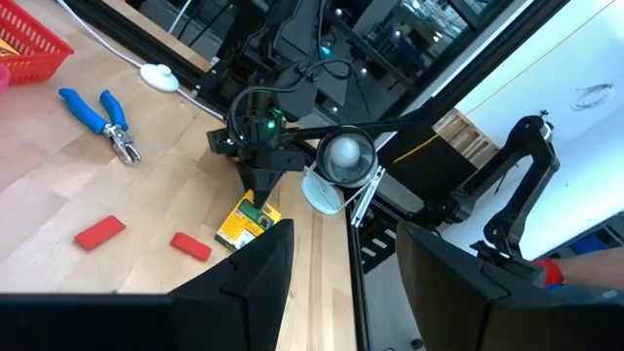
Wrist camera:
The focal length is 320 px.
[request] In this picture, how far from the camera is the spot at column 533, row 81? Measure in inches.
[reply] I'd estimate 118in.
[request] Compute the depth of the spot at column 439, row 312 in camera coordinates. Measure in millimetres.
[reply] It's roughly 77mm from the lens.
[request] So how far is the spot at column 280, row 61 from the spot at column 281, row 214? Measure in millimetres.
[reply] roughly 262mm
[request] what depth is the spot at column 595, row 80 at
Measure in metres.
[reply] Roughly 2.89m from the viewpoint.
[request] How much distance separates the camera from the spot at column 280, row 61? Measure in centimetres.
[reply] The camera is 48cm from the spot at column 280, row 61.
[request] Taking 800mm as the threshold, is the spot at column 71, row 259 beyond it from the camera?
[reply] no
